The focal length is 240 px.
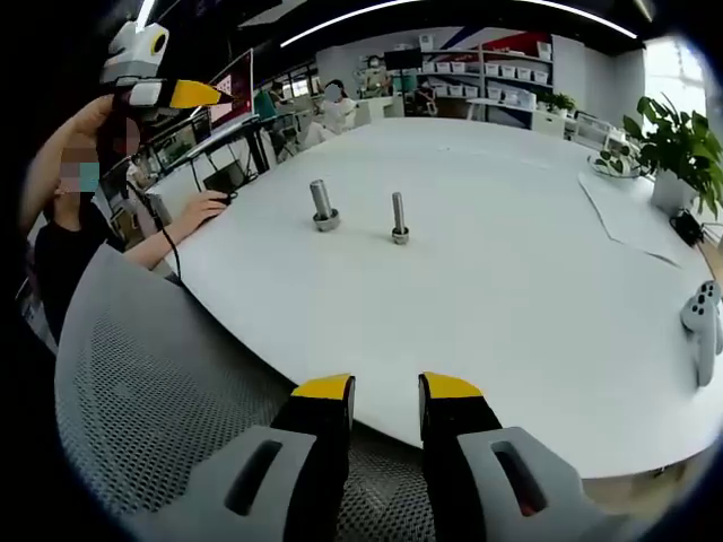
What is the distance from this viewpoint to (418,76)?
3656 millimetres

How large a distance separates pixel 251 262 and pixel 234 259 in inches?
1.66

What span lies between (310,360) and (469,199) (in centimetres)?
31.0

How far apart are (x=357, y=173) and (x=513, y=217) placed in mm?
322

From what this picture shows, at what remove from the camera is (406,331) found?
0.191m

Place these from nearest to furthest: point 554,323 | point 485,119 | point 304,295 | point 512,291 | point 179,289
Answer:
point 554,323 → point 512,291 → point 304,295 → point 179,289 → point 485,119

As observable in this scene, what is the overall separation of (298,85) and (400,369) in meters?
5.453

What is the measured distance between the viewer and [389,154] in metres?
0.549

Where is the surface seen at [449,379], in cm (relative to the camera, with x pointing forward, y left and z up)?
(9.5, -3.3, -4.9)

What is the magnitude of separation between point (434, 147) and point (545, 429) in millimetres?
632

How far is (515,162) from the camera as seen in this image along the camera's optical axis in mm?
452

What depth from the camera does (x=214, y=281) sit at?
27.9 cm

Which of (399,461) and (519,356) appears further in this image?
(519,356)

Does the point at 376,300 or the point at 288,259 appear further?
the point at 288,259

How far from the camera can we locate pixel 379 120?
105.9 centimetres

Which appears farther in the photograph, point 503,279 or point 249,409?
point 503,279

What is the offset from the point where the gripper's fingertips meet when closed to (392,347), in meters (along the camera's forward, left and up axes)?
(0.054, -0.002, -0.006)

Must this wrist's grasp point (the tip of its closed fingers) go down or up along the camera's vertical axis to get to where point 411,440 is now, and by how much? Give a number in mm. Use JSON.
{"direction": "down", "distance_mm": 56}

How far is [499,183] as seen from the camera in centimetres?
36.8

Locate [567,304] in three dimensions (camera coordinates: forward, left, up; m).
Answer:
(0.175, -0.187, -0.033)

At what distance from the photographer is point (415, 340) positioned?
183mm

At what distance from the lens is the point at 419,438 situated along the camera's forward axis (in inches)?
4.94

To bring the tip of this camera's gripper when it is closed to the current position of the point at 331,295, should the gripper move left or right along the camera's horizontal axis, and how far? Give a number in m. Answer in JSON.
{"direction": "left", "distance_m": 0.054}

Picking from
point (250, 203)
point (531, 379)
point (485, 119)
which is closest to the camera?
point (531, 379)

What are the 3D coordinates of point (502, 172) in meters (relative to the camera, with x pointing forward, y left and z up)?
(0.408, -0.258, 0.200)

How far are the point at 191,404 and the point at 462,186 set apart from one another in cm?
47.0

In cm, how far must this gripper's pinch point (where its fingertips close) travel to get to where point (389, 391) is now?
4.1
